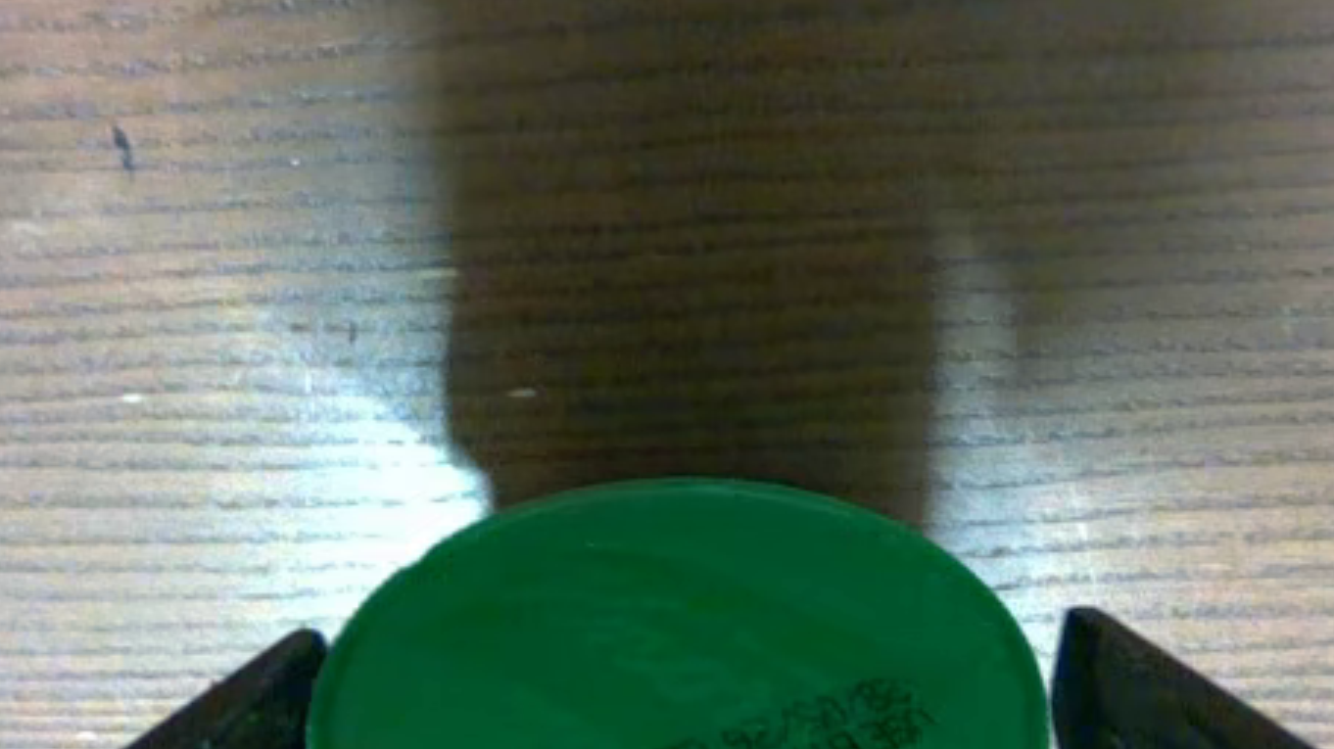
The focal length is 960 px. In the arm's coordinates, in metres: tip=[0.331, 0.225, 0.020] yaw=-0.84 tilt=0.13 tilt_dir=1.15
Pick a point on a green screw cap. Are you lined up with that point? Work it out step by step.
Green screw cap: at (683, 688)
Spot straight below the gripper: (691, 551)
Error right in the picture: about 0.001 m
Error up in the picture: about 0.010 m, after correcting for the viewing angle (in raw pixels, the point is below the landing spot)
Picture right, in the arm's axes = (cos(yaw), sin(yaw)) = (cos(-0.84), sin(-0.84)) = (0.667, -0.745)
Picture up, in the arm's axes = (-sin(yaw), cos(yaw)) = (0.745, 0.667)
Move = error right * picture right + error up * picture up = 0.001 * (0.667, -0.745) + 0.010 * (0.745, 0.667) = (0.008, 0.006) m
New position = tip + move = (0.331, 0.225) + (0.008, 0.006) = (0.339, 0.231) m
Length of the move = sqrt(0.008^2 + 0.006^2) = 0.010 m
Lined up (within 0.02 m)? 0.010 < 0.02, so yes
